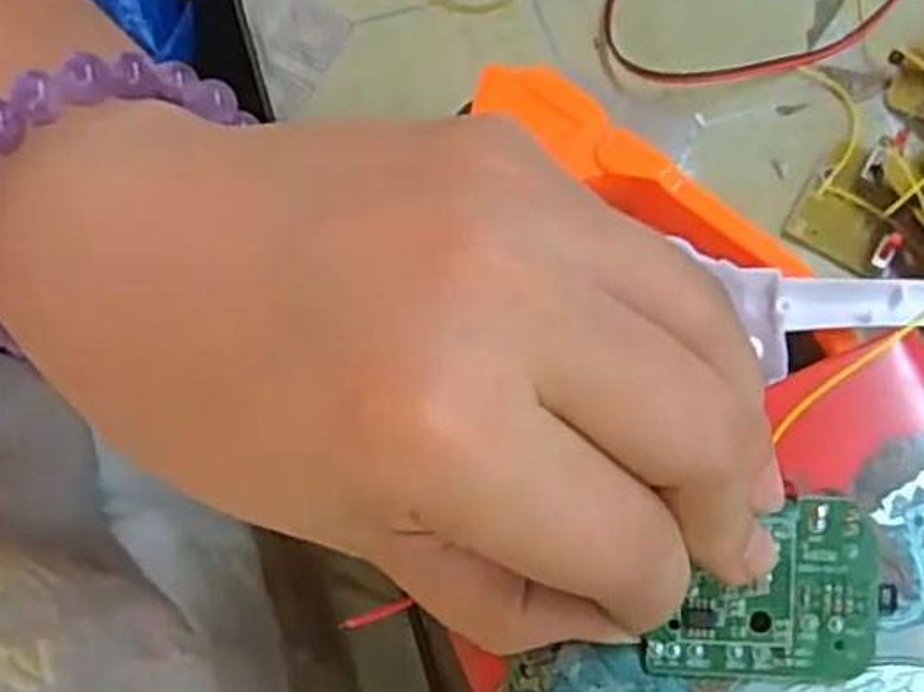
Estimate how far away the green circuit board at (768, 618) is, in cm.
18.4
